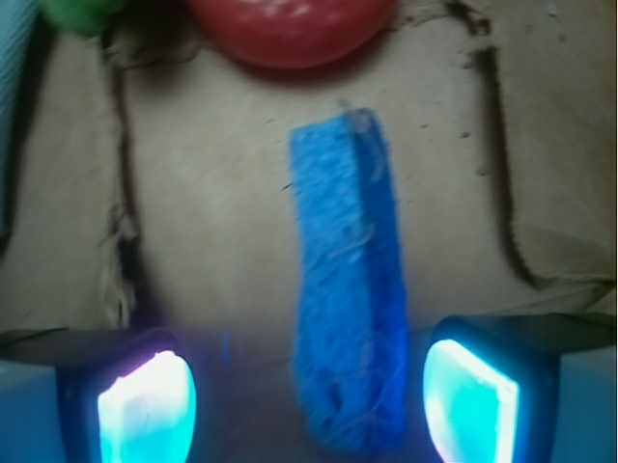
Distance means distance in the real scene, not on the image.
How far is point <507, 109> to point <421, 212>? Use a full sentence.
A straight line from point <507, 109> to point <421, 212> would be 1.5 inches long.
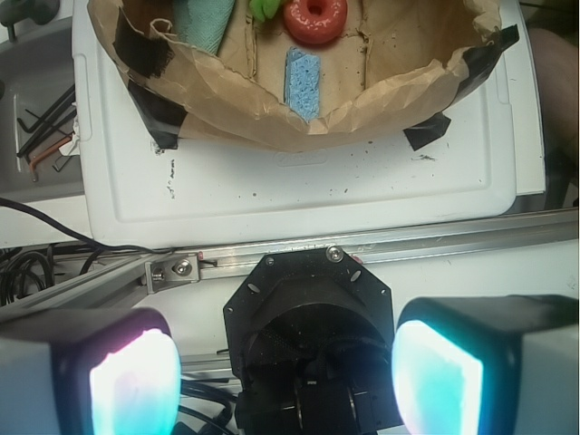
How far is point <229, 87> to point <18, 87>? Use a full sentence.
A straight line from point <229, 87> to point <18, 87> would be 11.3 inches long.
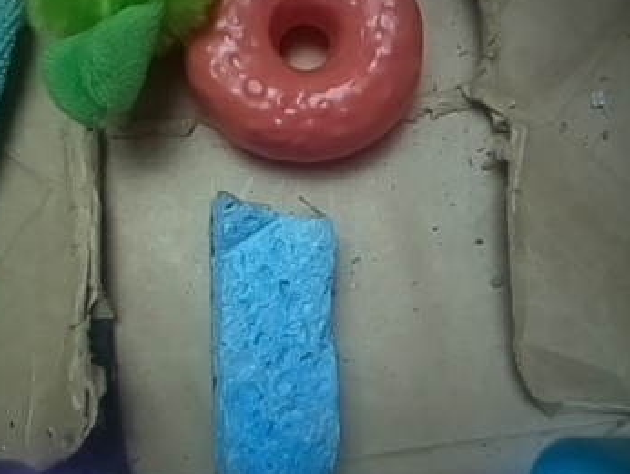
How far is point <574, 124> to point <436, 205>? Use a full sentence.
A straight line from point <574, 124> to point <436, 205> would be 1.6 inches long.
